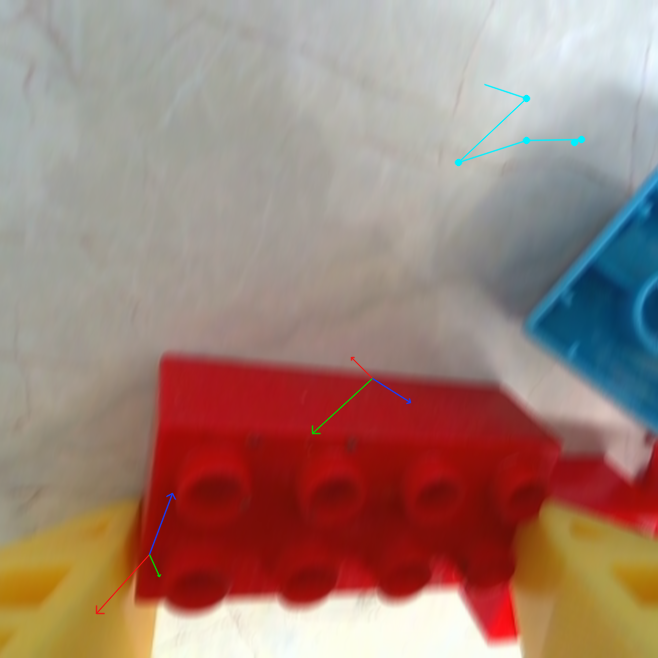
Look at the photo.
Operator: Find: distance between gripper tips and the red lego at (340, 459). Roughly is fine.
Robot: 3 cm
